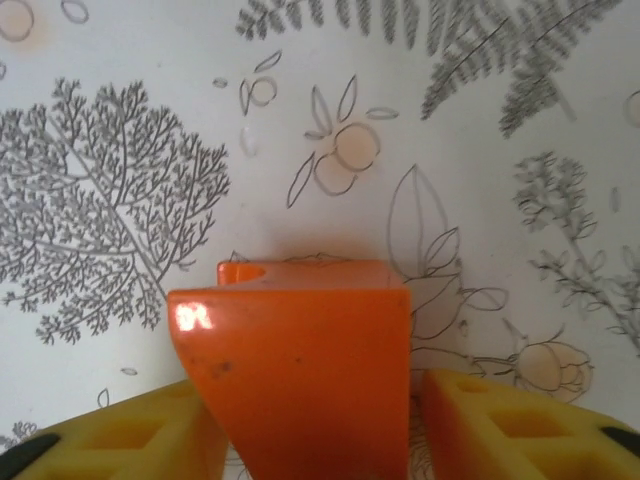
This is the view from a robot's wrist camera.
true distance the spot at pixel (x=456, y=294) to the spot at pixel (x=465, y=192) (mm) = 24
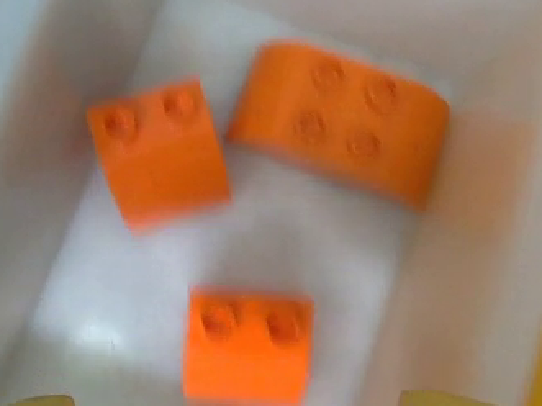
true distance the spot at pixel (x=261, y=23) to the spot at pixel (x=321, y=346) (mm) = 102
